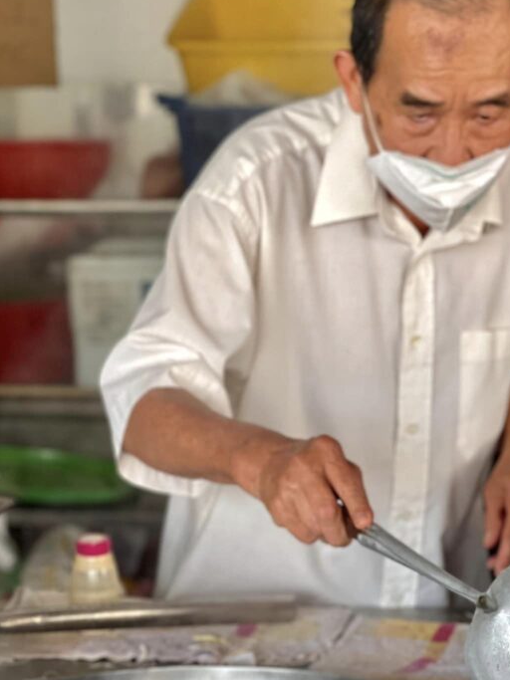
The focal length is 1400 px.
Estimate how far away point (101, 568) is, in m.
2.207
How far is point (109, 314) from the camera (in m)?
3.576
